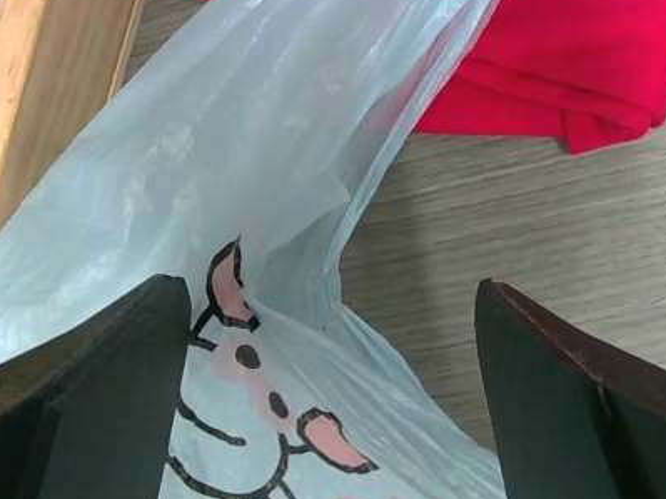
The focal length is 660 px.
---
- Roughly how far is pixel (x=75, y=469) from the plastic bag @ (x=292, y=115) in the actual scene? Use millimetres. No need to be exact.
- 104 mm.
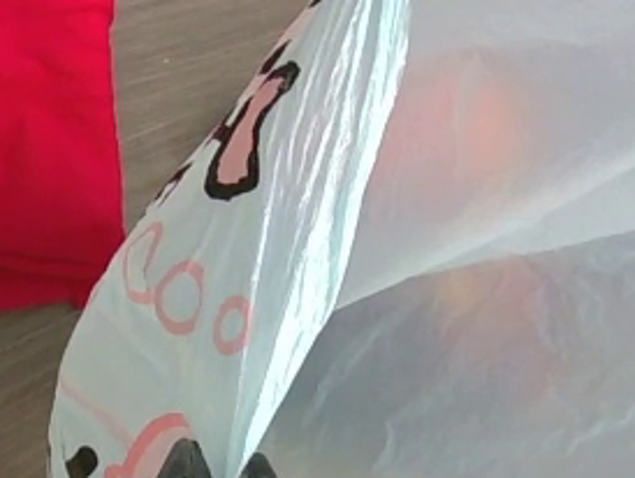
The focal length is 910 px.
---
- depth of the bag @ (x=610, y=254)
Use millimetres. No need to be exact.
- 305 mm.
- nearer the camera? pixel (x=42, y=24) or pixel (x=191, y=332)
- Pixel (x=191, y=332).
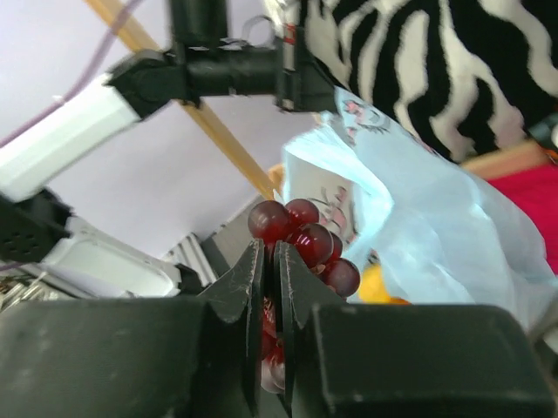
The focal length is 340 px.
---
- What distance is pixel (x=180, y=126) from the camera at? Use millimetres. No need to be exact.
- 783 mm.
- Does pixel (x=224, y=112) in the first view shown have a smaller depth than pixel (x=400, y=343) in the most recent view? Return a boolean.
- False
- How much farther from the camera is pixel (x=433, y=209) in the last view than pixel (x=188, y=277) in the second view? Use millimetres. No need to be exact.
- 156 mm.
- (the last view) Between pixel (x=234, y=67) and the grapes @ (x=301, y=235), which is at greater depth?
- Pixel (x=234, y=67).
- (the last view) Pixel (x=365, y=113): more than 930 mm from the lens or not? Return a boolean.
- False
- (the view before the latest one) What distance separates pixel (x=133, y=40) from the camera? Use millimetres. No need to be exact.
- 490 mm.
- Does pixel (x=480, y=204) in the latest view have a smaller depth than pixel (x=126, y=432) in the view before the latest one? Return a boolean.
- False
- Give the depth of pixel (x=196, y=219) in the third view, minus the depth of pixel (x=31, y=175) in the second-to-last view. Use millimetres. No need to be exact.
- 505 mm.
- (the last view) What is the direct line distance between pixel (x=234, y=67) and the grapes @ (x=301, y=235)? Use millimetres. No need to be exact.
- 306 mm.
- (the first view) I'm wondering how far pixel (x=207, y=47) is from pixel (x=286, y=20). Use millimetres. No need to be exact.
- 20 mm.
